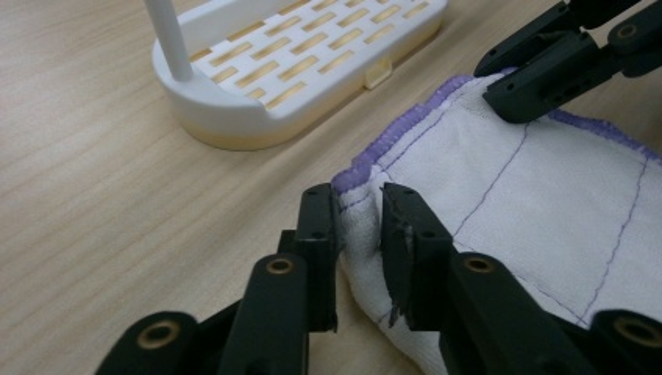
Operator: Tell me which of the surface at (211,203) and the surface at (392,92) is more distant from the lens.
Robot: The surface at (392,92) is more distant.
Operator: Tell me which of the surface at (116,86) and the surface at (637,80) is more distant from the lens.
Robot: The surface at (637,80) is more distant.
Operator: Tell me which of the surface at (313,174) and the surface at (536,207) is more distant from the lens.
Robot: The surface at (313,174) is more distant.
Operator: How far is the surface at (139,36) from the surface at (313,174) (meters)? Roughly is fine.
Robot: About 0.12 m, straight-line.
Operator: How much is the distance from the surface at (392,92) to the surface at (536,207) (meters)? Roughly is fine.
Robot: Approximately 0.08 m.
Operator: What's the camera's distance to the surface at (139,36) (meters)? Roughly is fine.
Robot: Its depth is about 0.17 m.
